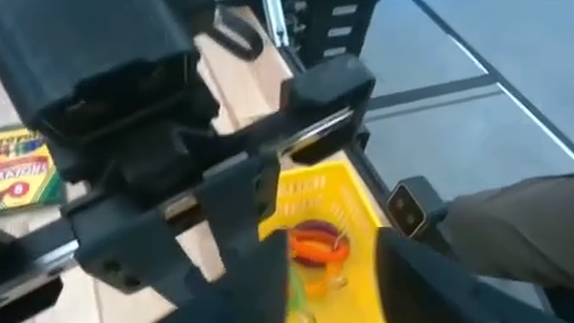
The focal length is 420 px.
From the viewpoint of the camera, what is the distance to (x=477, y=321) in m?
0.06

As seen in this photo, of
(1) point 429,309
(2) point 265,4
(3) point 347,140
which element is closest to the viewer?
(1) point 429,309

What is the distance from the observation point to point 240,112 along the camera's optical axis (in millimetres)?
495

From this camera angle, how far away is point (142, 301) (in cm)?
33.9

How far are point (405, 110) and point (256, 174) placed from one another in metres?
1.77

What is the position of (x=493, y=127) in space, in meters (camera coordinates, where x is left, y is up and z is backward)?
(-0.922, 0.150, -1.819)

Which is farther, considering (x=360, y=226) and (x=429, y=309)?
(x=360, y=226)

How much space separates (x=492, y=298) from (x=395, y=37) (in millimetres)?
2318

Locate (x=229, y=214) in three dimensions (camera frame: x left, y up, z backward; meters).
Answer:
(0.020, -0.019, -0.149)

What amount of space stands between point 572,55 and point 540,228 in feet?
6.90

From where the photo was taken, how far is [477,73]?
6.828ft

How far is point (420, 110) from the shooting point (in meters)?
1.84

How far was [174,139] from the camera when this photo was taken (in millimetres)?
148

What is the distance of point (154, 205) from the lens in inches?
5.84

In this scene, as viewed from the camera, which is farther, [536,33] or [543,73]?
[536,33]

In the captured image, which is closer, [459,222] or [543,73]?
[459,222]

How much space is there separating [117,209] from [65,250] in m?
0.03

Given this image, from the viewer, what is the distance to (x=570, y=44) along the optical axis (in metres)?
2.37

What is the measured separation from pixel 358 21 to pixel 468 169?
1.11m

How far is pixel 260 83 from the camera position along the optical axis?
53.2 cm

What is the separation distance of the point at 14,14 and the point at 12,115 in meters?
0.41

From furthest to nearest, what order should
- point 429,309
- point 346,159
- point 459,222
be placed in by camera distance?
point 459,222 > point 346,159 > point 429,309

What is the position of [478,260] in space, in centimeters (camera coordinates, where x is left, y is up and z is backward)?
(-36.9, -19.1, -77.8)
